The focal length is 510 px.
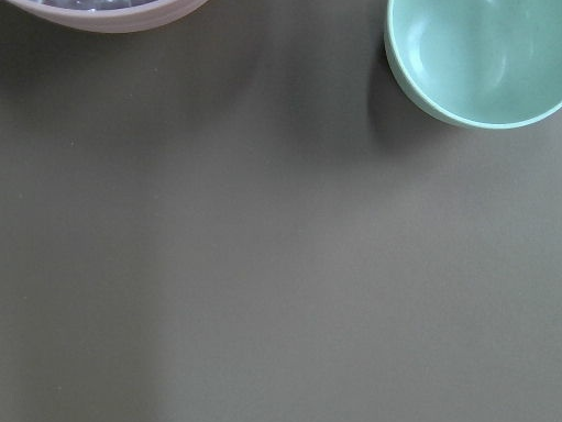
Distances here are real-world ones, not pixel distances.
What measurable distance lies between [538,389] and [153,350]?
27.5 cm

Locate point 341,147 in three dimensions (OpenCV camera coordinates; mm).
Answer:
(42, -44, 360)

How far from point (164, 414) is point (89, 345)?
0.226ft

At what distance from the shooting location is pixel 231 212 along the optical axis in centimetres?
35.0

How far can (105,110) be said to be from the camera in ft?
1.129

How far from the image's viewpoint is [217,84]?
353mm

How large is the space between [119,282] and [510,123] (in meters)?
0.272

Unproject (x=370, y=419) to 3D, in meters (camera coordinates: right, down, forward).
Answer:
(0.062, 0.146, 0.353)

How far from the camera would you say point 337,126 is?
360mm

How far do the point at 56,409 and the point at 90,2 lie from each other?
0.259m

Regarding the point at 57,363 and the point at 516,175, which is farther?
the point at 516,175

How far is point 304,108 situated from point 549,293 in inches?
8.71

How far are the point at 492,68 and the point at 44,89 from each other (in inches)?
12.16

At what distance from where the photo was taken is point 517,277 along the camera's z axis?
369 millimetres

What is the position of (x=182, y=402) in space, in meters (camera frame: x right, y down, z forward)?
(-0.067, 0.131, 0.341)

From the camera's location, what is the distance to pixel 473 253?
0.366 meters

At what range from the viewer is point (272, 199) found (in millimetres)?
353

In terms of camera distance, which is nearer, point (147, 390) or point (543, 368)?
point (147, 390)

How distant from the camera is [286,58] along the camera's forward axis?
35.9 centimetres

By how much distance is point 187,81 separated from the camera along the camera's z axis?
0.351 meters
